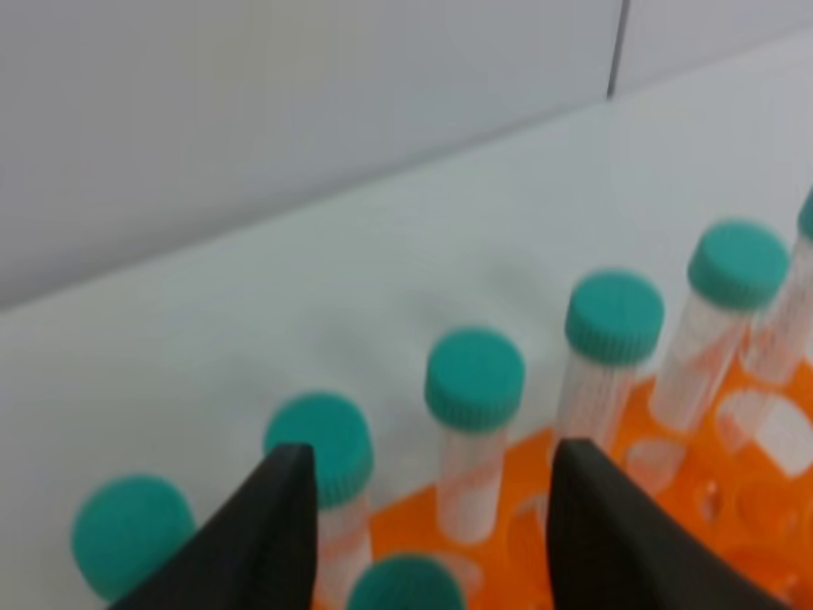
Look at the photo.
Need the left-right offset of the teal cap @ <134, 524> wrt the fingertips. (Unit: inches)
Left: 2.1in
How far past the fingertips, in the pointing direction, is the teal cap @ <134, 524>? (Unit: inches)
0.5in
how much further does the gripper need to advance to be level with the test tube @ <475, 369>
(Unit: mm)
38mm
